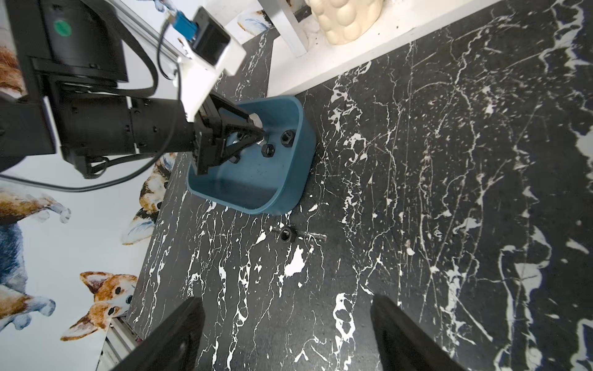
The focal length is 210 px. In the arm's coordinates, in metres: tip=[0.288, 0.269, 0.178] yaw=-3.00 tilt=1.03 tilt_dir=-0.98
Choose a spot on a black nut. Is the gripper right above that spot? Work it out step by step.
Black nut: at (286, 234)
Going straight down, the gripper lands at: (379, 296)
Offset right in the image: about -0.116 m
Offset up in the image: about 0.073 m
Image right, in the arm's axes = (cos(yaw), sin(yaw)) = (cos(-3.00), sin(-3.00)) = (-0.990, -0.141)
Image up, in the arm's axes = (-sin(yaw), cos(yaw)) = (0.141, -0.990)
Move = offset right * image right + offset up * image up = -0.116 * (-0.990, -0.141) + 0.073 * (0.141, -0.990) = (0.125, -0.056) m
Goal = tip + move = (0.288, 0.269) + (0.125, -0.056) = (0.413, 0.213) m
Length of the move = sqrt(0.125^2 + (-0.056)^2) = 0.137 m
Lined up (within 0.02 m)? 0.137 >= 0.02, so no
